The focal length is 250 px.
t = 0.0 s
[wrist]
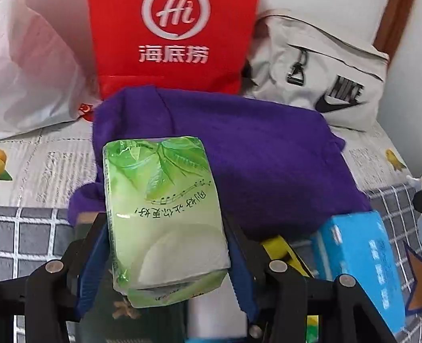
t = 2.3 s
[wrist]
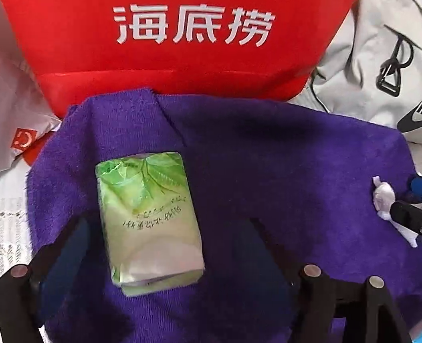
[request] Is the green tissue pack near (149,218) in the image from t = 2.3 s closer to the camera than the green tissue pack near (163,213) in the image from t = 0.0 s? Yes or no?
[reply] No
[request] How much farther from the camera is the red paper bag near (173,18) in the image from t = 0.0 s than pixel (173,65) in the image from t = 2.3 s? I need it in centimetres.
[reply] 11.8 centimetres
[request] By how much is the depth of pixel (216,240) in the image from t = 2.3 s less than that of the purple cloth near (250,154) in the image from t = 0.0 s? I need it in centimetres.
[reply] 17.9 centimetres
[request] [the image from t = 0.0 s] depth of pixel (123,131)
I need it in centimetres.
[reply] Around 30.1 centimetres
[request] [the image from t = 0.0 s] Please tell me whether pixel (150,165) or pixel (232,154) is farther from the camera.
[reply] Pixel (232,154)
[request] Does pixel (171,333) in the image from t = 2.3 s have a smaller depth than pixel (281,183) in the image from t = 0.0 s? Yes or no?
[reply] Yes
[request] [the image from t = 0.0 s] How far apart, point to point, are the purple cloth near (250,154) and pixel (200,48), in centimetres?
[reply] Around 16.4 centimetres
